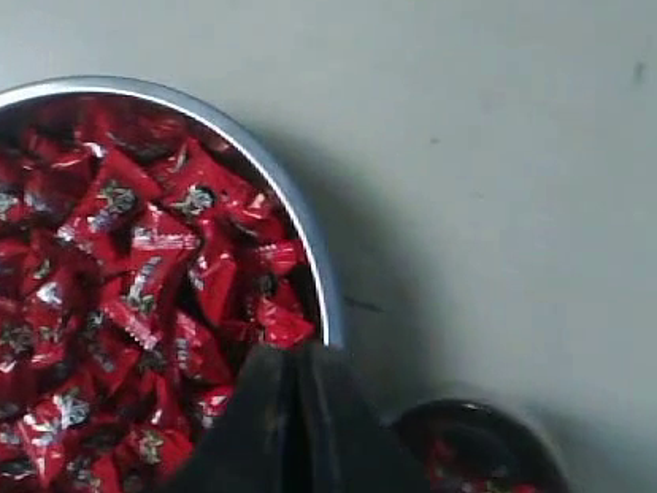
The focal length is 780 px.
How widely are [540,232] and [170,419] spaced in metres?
0.16

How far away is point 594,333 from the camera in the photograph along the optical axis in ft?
0.97

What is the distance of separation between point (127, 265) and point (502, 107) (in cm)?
16.5

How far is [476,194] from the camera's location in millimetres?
314

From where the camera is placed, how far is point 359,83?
0.33 meters

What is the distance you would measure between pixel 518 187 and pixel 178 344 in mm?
145

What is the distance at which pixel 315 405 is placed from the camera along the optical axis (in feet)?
0.32

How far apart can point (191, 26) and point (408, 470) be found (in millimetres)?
305

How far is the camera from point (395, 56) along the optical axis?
332mm

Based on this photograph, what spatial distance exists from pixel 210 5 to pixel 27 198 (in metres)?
0.12

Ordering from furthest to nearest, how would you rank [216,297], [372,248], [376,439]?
1. [372,248]
2. [216,297]
3. [376,439]

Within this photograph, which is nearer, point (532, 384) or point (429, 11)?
point (532, 384)

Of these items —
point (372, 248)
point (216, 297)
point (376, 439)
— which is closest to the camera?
point (376, 439)

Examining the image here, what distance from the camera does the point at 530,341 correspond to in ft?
0.99

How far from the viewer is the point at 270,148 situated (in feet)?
1.10

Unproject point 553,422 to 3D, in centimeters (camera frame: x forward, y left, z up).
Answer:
(29.5, -8.2, -6.4)

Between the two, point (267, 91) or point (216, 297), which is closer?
point (216, 297)

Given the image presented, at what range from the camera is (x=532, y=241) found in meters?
0.31

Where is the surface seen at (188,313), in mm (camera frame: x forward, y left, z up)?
(303, 54, -26)

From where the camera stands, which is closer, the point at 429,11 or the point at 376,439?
the point at 376,439

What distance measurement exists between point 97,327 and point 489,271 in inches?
6.02

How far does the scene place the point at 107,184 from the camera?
0.31 m

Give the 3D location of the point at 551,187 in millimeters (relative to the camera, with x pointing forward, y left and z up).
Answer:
(309, -87, 23)
